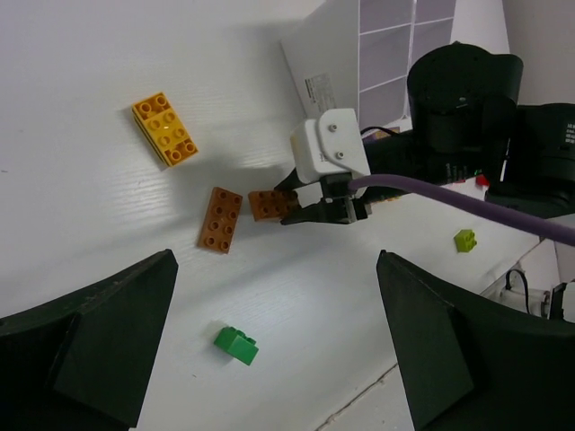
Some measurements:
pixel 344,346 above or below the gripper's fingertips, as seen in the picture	below
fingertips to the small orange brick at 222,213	21.9cm
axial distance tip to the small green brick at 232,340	4.5cm
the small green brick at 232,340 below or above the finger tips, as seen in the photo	below
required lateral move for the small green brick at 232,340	left
